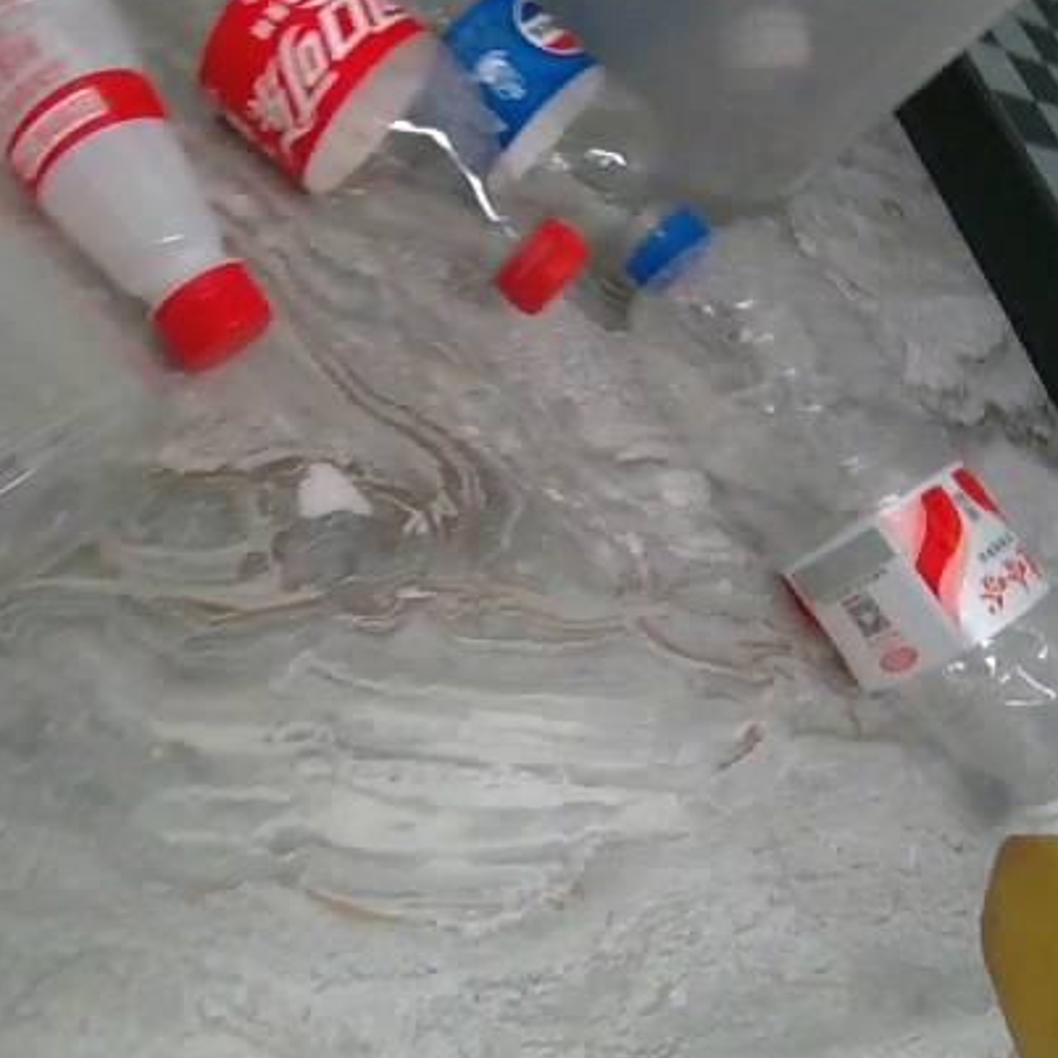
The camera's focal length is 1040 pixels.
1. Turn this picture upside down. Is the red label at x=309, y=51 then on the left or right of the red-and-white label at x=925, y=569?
right
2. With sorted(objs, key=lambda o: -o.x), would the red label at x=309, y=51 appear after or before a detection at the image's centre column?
after
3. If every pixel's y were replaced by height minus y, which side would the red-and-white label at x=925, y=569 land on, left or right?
right
